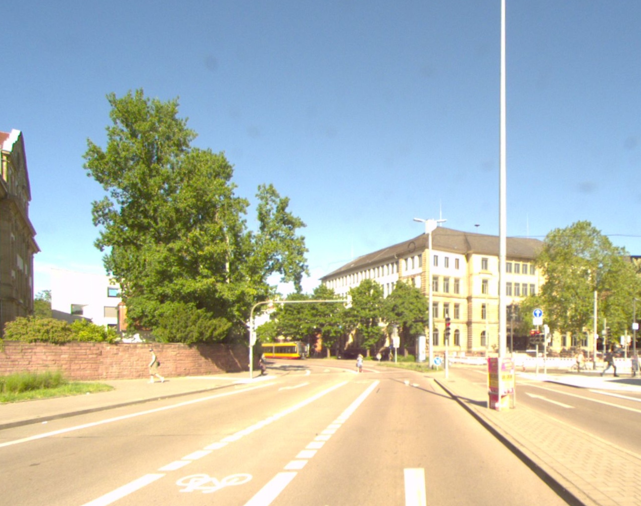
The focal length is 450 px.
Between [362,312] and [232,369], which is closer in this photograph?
[232,369]

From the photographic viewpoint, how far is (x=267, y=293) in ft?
124

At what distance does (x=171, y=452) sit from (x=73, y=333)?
22251 millimetres

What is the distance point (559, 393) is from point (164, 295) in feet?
107

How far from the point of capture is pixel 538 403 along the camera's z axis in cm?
1272

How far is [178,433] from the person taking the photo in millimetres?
10370

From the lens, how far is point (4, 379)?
20.1 m

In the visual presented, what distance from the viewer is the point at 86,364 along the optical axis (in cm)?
2715

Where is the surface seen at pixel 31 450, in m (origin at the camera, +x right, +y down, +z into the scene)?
(-5.41, 3.81, 9.11)

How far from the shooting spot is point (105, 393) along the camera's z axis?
1941cm

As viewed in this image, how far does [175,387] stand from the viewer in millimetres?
22982

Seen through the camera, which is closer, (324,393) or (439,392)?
(439,392)

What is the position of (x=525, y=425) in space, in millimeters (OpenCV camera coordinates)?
(4132, 3375, 8071)

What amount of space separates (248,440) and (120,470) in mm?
2517

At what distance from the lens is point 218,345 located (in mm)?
35512

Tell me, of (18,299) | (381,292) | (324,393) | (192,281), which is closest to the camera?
(324,393)

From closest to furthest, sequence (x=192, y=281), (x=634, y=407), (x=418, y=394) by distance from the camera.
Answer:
(x=634, y=407) < (x=418, y=394) < (x=192, y=281)

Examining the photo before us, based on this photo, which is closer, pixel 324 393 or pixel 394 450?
pixel 394 450

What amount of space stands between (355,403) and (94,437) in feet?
24.3

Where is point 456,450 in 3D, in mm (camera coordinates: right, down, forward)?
(2250, 3232, 6788)

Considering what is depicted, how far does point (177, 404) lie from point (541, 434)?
13.2 meters

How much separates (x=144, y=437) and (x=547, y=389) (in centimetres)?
1631

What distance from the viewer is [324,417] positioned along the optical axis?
11.7 meters
